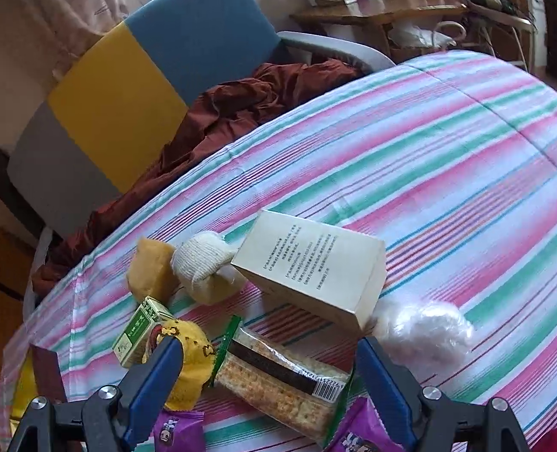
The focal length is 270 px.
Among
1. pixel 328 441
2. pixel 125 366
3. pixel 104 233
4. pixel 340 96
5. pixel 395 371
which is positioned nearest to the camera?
pixel 395 371

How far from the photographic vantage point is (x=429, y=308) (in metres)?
0.127

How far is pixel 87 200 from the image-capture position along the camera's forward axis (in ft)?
2.680

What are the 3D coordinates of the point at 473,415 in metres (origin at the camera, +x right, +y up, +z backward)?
(0.063, -0.055, -0.050)

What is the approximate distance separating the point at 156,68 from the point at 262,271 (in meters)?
0.813

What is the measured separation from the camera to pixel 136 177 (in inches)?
33.00

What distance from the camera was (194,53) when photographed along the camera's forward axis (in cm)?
67.1

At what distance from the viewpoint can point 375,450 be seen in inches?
3.68

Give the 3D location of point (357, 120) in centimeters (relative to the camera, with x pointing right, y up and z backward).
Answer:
(9.9, 13.7, -30.7)

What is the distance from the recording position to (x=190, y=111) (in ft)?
1.625

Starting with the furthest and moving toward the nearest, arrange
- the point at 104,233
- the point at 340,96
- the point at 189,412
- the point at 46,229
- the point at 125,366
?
the point at 46,229
the point at 104,233
the point at 340,96
the point at 125,366
the point at 189,412

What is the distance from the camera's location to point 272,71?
533mm

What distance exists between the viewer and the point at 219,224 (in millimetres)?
292

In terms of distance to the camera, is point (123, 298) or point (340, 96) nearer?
point (123, 298)

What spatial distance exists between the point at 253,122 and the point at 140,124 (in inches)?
19.06

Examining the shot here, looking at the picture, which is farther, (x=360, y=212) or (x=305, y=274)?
(x=360, y=212)

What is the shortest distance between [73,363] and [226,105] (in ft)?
1.777

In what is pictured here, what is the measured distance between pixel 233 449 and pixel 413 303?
175 millimetres

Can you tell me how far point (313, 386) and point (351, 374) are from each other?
0.025 metres

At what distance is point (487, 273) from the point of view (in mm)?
154

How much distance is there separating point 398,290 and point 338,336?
0.056 m

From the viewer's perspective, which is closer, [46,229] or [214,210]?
[214,210]

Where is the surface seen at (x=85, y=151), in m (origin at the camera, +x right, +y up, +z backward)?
(-0.661, 0.289, -0.721)
